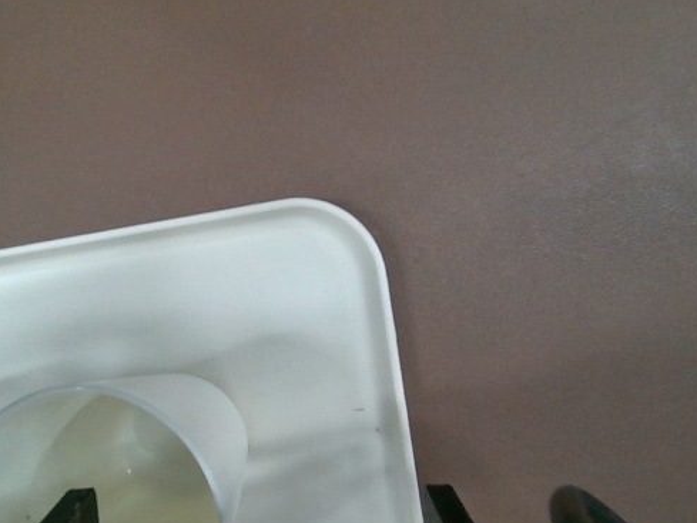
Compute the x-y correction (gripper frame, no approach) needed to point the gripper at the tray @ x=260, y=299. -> Move the gripper 0.003 m to the left and 0.051 m up.
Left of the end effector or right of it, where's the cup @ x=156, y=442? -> Left, I think.
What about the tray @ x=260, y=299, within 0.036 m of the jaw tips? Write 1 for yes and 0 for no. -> 0
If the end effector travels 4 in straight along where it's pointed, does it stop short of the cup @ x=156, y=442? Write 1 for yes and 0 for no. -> 0
